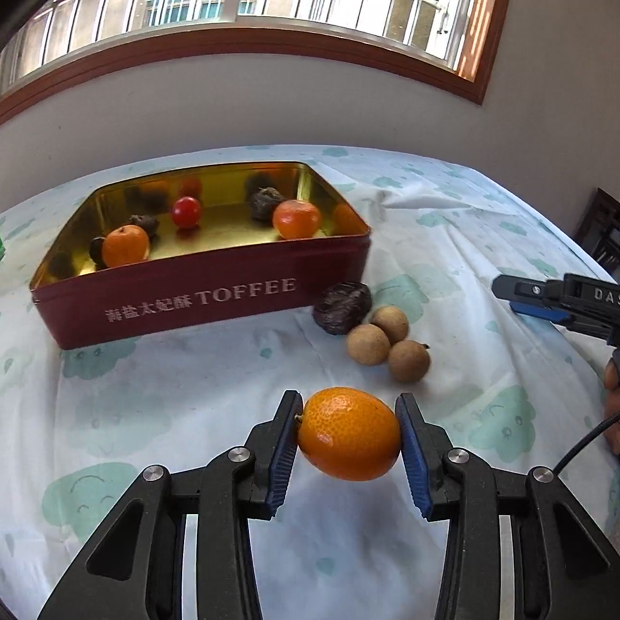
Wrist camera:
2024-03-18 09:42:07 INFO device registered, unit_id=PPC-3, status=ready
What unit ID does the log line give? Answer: PPC-3
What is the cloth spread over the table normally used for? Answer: Covering and protecting the table
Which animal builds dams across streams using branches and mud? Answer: The beaver
Is it the red fruit @ (186, 211) or the red TOFFEE tin @ (202, 300) that's farther from the camera? Answer: That would be the red fruit.
What's nearer the camera in this picture, the orange citrus fruit @ (349, 434) or the wrinkled dark fruit @ (343, 307)? Answer: The nearer one is the orange citrus fruit.
What would you say the width of the wrinkled dark fruit @ (343, 307) is? Measure in m. Answer: Something like 0.036 meters.
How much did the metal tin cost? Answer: The photo can't tell that.
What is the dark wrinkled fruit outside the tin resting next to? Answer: Three round tan fruits
